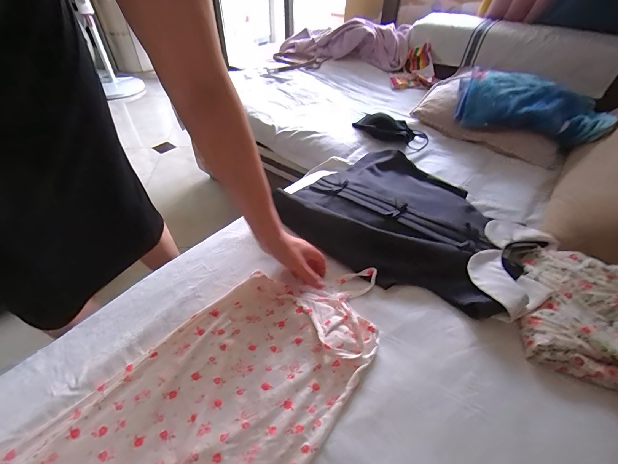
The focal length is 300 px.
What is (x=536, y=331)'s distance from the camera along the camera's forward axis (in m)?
0.47

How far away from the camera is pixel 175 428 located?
15.26 inches

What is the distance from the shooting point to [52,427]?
37.9cm

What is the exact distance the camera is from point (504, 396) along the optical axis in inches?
16.48

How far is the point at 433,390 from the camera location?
1.401 ft

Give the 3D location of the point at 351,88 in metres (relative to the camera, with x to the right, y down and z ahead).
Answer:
(0.164, -0.556, 1.177)

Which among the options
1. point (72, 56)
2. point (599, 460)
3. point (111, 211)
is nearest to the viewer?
point (599, 460)

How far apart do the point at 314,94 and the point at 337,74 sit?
0.17 metres

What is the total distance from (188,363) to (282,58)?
1380 mm

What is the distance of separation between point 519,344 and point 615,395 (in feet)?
0.39

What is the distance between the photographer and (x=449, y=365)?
17.76 inches

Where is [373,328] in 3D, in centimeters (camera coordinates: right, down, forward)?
(10.4, 15.3, 48.5)

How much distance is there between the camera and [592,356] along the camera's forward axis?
435 mm

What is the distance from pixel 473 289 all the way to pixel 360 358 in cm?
23.9

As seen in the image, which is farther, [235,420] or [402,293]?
[402,293]

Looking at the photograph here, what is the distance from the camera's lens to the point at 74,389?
1.354 ft

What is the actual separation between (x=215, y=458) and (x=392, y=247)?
16.72 inches

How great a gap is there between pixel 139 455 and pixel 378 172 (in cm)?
69.7

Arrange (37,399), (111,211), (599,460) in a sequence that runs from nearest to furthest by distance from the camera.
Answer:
(599,460), (37,399), (111,211)

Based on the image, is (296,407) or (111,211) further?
(111,211)

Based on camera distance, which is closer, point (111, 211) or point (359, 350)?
point (359, 350)

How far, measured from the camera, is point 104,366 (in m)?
0.44

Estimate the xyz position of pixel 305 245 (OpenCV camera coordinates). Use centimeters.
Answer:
(-0.6, 2.4, 52.2)
